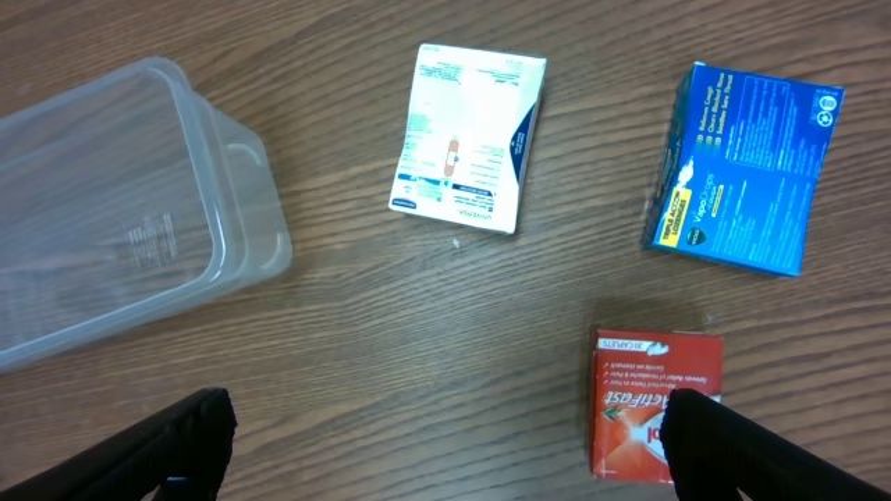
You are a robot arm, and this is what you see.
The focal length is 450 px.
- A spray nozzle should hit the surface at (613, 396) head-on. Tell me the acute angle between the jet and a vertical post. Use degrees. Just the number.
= 2
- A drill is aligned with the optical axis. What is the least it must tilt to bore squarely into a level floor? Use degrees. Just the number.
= 9
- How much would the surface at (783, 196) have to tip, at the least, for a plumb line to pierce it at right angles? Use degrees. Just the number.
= 1
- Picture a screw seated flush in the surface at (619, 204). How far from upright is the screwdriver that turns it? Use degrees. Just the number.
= 0
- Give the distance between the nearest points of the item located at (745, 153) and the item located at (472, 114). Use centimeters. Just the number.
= 7.8
